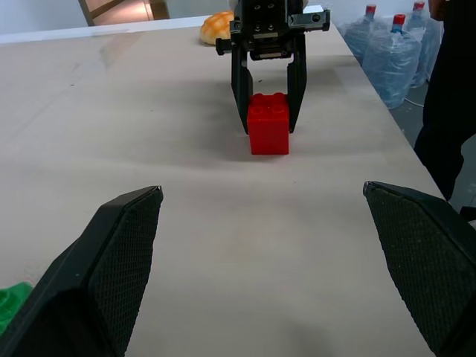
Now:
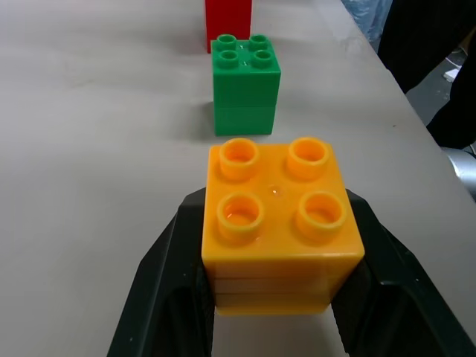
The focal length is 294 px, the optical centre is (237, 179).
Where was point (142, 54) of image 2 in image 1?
[194, 162]
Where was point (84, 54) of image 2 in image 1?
[148, 164]
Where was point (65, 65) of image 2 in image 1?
[133, 176]
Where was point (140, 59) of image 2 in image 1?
[193, 166]
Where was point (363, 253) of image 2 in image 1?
on the gripper
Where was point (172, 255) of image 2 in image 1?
on the gripper
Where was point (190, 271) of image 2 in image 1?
on the gripper
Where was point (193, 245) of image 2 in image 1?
on the gripper
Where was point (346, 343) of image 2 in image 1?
on the gripper
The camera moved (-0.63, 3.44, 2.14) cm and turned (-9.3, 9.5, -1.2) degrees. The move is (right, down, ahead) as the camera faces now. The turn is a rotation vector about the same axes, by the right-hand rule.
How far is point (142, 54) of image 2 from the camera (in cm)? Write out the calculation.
Match in image 1: (194, 162)
Lens distortion: small
Corrected for the turn = (194, 162) rotated by (9.3, -9.5, 1.2) degrees = (142, 110)
Shift in y = 110 − 54 = 56 px
Pixels from centre = 110 − 179 = -69 px
Depth = (focal length × move down − pixels from centre × move ahead) ÷ shift = (294 × 3.44 − (-69) × 2.14) ÷ 56 = (1011.36 − (-147.66)) ÷ 56 = 1159.02 ÷ 56 = 20.7 cm
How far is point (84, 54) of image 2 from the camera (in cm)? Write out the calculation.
Match in image 1: (148, 164)
Lens distortion: small
Corrected for the turn = (148, 164) rotated by (9.3, -9.5, 1.2) degrees = (89, 110)
Shift in y = 110 − 54 = 56 px
Pixels from centre = 110 − 179 = -69 px
Depth = (focal length × move down − pixels from centre × move ahead) ÷ shift = (294 × 3.44 − (-69) × 2.14) ÷ 56 = (1011.36 − (-147.66)) ÷ 56 = 1159.02 ÷ 56 = 20.7 cm
